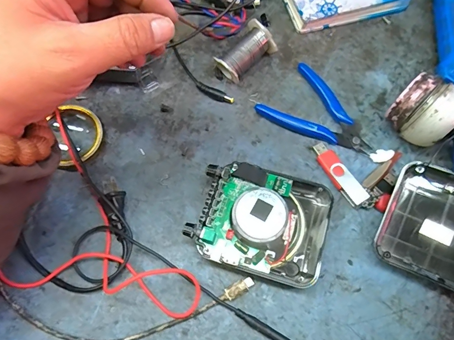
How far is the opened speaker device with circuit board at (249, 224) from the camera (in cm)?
31.4
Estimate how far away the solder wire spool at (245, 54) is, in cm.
38.9
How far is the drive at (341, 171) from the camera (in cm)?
34.3
